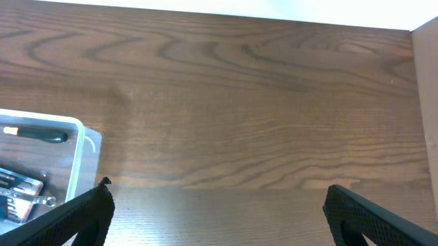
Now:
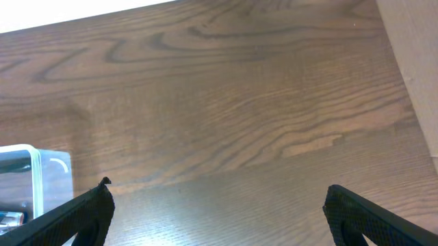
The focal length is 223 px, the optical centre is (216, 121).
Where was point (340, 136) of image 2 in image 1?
[359, 181]
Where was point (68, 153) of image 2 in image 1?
[100, 134]
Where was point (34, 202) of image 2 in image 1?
[72, 175]
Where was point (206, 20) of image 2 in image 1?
[259, 42]
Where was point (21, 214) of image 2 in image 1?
[40, 183]
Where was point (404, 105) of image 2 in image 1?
[421, 167]
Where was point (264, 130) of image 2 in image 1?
[291, 159]
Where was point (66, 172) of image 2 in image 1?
[93, 152]
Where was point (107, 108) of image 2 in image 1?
[147, 100]
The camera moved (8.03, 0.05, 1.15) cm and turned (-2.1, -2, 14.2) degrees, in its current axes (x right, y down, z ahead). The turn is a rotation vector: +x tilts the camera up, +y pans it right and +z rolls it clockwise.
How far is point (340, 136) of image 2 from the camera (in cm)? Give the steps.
In image 1: (359, 181)
Lens distortion: small
With the camera's turn undone = (359, 181) rotated by (2.1, 2, -14.2) degrees = (379, 135)
Parallax in x = 379 − 340 = 39 px
Pixels from centre = 379 − 216 = 163 px
Depth = (focal length × move right − pixels from centre × move ahead) / parallax = (223 × 8.03 − 163 × 1.15) / 39 = (1790.69 − 187.45) / 39 = 1603.24 / 39 = 41.1 cm
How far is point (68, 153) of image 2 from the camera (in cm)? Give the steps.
In image 1: (100, 134)
Lens distortion: small
With the camera's turn undone = (100, 134) rotated by (2.1, 2, -14.2) degrees = (116, 152)
Parallax in x = 116 − 68 = 48 px
Pixels from centre = 116 − 216 = -100 px
Depth = (focal length × move right − pixels from centre × move ahead) / parallax = (223 × 8.03 − (-100) × 1.15) / 48 = (1790.69 − (-115)) / 48 = 1905.69 / 48 = 39.7 cm
